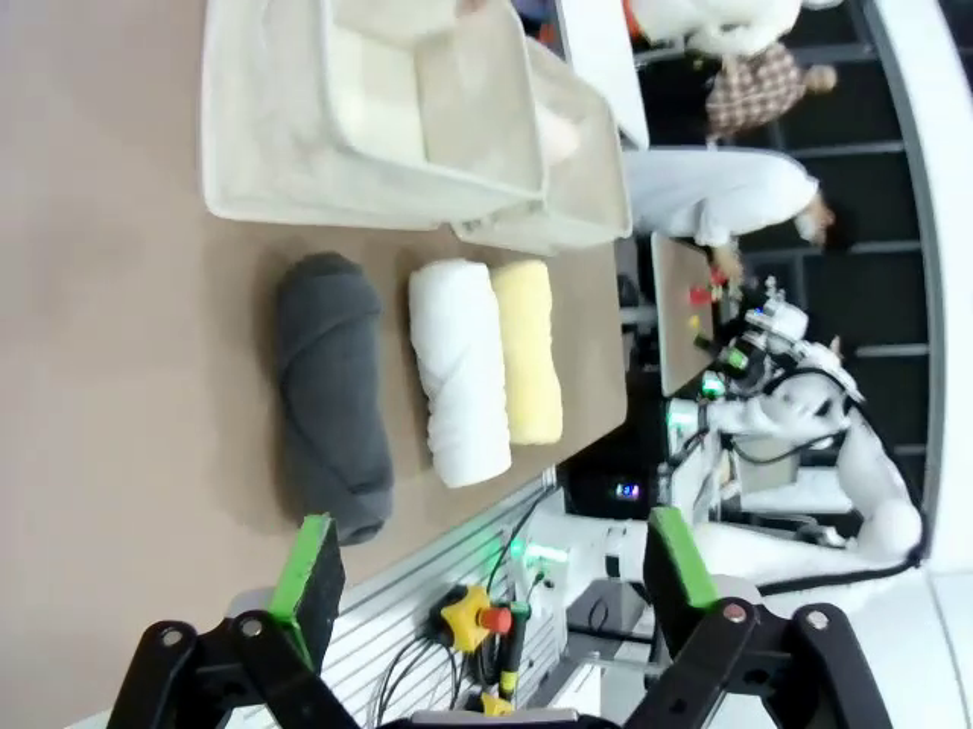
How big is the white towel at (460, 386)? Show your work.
Real span ≈ 20.9 cm
Edge pixels: (448, 260), (470, 484)
Apparent span = √((470 - 448)² + (484 - 260)²) = 225 px
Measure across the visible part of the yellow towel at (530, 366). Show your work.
Real span ≈ 20.6 cm
Edge pixels: (519, 263), (539, 443)
Apparent span = √((539 - 519)² + (443 - 263)²) = 181 px
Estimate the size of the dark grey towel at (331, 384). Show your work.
Real span ≈ 20.8 cm
Edge pixels: (322, 254), (344, 544)
Apparent span = √((344 - 322)² + (544 - 254)²) = 291 px
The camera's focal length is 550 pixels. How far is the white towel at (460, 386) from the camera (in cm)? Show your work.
Distance = focal length × real span / apparent span = 550 × 20.9 / 225 = 51.1 cm
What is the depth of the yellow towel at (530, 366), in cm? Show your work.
Distance = focal length × real span / apparent span = 550 × 20.6 / 181 = 62.6 cm
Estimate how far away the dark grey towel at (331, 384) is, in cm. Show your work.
Distance = focal length × real span / apparent span = 550 × 20.8 / 291 = 39.3 cm
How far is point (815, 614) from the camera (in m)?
0.088
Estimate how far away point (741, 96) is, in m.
2.258
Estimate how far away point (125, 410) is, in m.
0.290
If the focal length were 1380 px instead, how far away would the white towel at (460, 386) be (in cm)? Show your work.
Distance = focal length × real span / apparent span = 1380 × 20.9 / 225 = 128.2 cm
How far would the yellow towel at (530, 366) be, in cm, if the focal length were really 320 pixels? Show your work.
Distance = focal length × real span / apparent span = 320 × 20.6 / 181 = 36.4 cm
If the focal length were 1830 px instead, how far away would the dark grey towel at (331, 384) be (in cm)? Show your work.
Distance = focal length × real span / apparent span = 1830 × 20.8 / 291 = 130.8 cm
